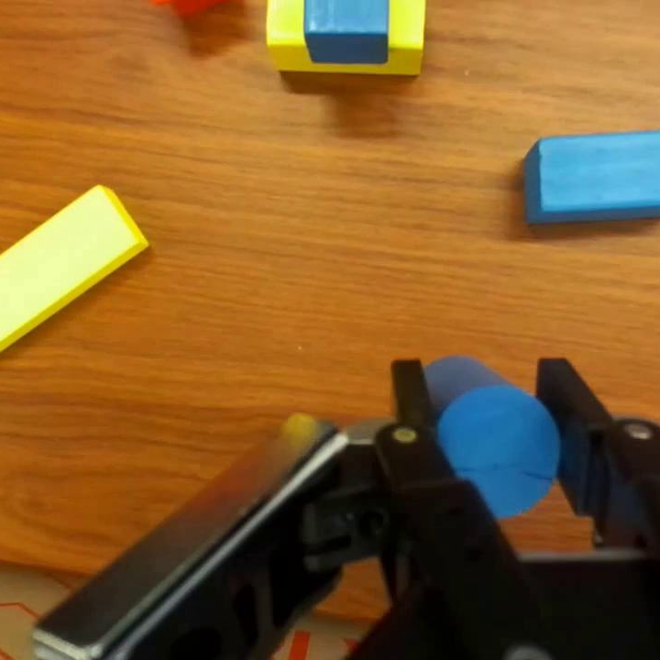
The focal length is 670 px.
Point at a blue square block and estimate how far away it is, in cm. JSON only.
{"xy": [610, 175], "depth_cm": 25.9}
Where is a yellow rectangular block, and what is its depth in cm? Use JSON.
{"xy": [88, 239], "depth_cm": 28.4}
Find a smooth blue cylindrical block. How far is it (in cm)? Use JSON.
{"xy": [496, 424], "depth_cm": 14.6}
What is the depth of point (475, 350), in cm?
29.5
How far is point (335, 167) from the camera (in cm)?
29.5
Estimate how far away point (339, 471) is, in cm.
11.8
